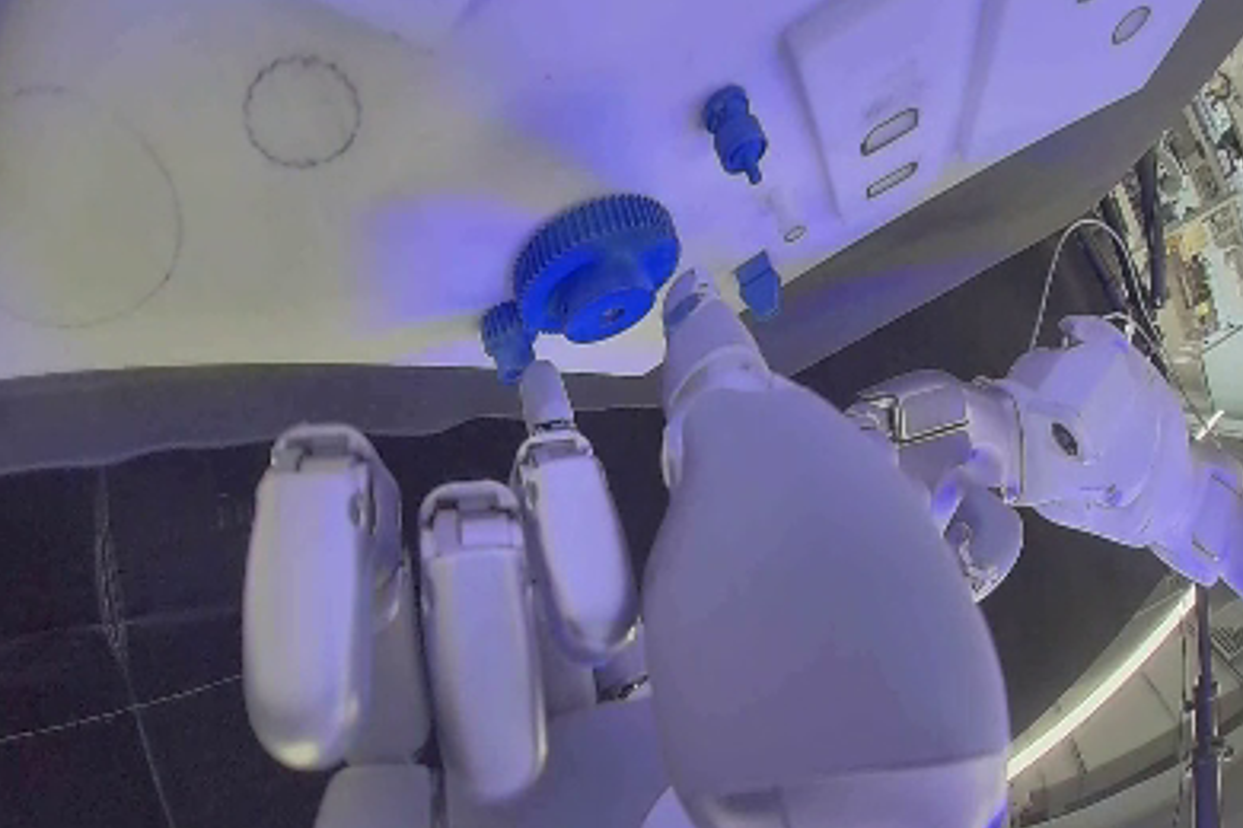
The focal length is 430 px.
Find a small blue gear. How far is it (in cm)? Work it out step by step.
Location: (594, 269)
Endpoints: (518, 296), (675, 244)
Size in pixels = √((675 − 518)² + (296 − 244)²) = 165 px
Actual size ≈ 5.6 cm
Distance from the camera = focal length × actual size ÷ size in pixels = 430 × 5.6 ÷ 165 = 14.6 cm
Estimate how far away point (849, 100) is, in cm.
11.0
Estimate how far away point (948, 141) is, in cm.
15.1
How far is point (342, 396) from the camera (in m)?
0.158
